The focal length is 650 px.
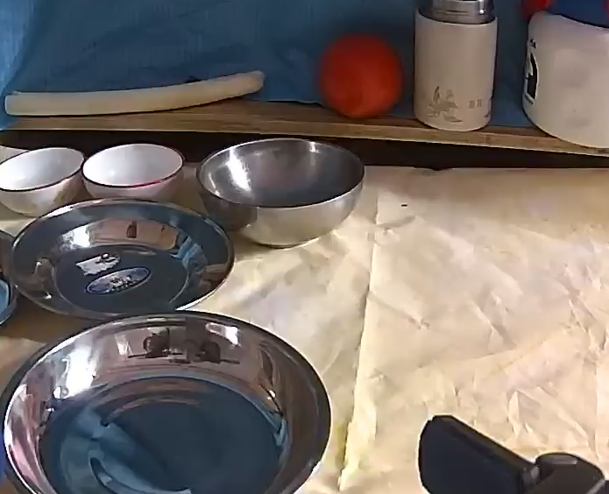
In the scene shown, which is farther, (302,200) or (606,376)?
(302,200)

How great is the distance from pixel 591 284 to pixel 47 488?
394 millimetres

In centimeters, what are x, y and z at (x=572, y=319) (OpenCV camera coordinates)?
(18.8, 4.9, 42.5)

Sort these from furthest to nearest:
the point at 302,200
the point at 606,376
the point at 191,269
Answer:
1. the point at 302,200
2. the point at 191,269
3. the point at 606,376

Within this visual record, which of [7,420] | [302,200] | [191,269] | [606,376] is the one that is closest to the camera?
[7,420]

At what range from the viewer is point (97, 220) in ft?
1.608

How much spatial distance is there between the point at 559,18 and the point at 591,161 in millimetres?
135

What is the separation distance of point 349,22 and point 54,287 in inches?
12.95

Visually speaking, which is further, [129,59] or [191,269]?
[129,59]

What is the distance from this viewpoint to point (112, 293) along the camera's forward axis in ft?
1.431

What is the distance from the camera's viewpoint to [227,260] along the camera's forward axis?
0.455m

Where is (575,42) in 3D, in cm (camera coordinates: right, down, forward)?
(21.7, -15.9, 46.3)

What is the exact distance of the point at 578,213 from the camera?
523 millimetres

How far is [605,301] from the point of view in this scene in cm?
44.1

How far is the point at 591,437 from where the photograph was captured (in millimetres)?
336

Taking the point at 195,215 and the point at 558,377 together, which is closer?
the point at 558,377

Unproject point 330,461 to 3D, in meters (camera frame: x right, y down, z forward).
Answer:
(0.016, 0.111, 0.325)

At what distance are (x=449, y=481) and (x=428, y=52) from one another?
1.471 ft

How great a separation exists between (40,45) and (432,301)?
1.327 ft

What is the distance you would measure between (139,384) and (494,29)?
0.380 metres

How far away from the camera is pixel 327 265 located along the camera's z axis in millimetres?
476

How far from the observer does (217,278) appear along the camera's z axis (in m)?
0.443

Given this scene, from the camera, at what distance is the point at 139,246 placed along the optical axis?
0.487 meters
